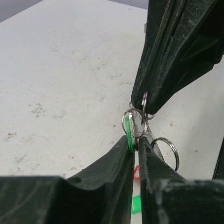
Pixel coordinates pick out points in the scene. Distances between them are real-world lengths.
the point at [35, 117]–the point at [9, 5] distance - 0.508 meters
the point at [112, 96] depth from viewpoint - 0.461 meters
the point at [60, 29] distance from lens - 0.656 meters
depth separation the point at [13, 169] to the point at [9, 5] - 0.383 meters
